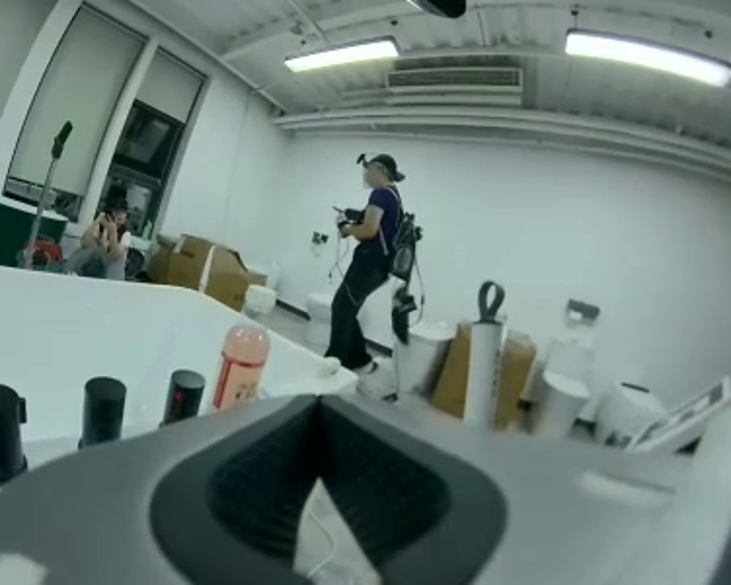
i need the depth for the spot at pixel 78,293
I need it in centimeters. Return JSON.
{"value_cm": 54.6}
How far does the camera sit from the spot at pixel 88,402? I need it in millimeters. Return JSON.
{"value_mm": 187}
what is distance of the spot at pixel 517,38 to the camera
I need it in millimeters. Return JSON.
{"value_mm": 1671}
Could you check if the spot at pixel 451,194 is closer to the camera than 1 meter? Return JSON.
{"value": false}
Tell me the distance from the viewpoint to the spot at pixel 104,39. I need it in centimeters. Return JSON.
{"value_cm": 141.5}
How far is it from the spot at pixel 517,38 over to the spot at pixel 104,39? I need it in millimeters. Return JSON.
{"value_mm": 3639}
